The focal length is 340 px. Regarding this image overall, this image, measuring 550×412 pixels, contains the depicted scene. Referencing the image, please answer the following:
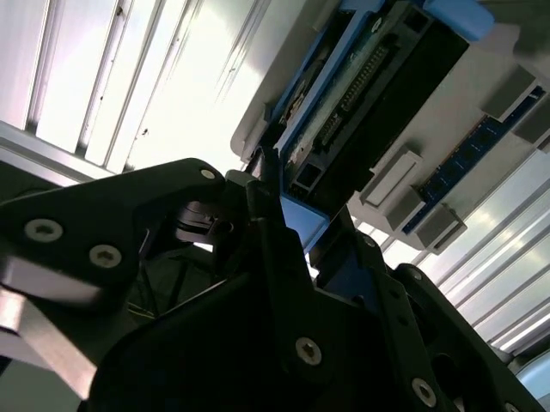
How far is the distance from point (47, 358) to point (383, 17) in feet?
0.40

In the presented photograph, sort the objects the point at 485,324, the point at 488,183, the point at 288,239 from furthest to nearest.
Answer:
the point at 485,324 → the point at 488,183 → the point at 288,239

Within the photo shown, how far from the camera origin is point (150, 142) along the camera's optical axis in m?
0.28

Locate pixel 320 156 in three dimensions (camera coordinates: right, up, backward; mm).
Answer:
(16, 16, -113)

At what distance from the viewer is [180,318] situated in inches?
2.65

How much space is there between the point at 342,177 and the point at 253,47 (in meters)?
0.17

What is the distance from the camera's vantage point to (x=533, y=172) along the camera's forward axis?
0.942 ft

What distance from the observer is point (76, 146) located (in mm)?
280

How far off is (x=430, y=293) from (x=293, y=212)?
0.05m

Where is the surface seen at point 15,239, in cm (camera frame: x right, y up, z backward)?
(-4.6, -0.6, -6.0)

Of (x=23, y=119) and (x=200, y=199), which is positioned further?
(x=23, y=119)

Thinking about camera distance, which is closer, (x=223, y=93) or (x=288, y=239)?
(x=288, y=239)

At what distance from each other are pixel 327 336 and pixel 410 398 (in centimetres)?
1.9

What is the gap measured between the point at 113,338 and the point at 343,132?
0.08m

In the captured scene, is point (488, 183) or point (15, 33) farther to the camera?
point (488, 183)

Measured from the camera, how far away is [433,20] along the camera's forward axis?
91 mm

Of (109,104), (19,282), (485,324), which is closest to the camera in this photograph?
(19,282)

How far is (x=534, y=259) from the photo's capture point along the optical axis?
1.098 feet

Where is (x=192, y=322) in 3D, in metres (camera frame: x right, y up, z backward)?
(-0.016, -0.023, -0.068)

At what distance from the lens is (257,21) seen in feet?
0.76

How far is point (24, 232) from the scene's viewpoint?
0.06 metres

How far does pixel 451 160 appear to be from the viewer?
26.8 centimetres

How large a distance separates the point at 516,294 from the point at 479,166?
17.6 cm
